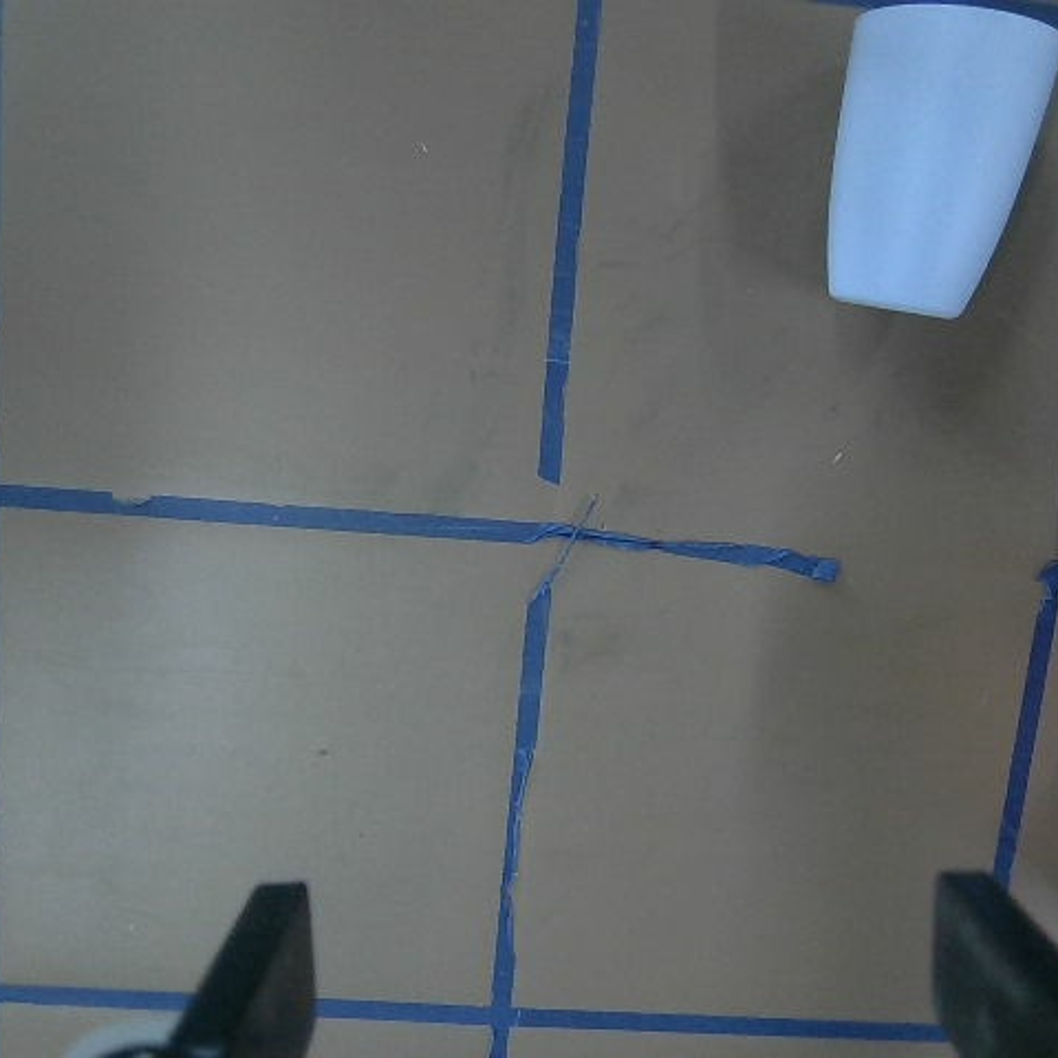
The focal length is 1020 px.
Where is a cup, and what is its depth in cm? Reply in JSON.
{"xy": [937, 153], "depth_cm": 37.6}
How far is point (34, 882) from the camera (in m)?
0.47
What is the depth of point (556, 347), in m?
0.45
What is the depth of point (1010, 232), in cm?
44.8
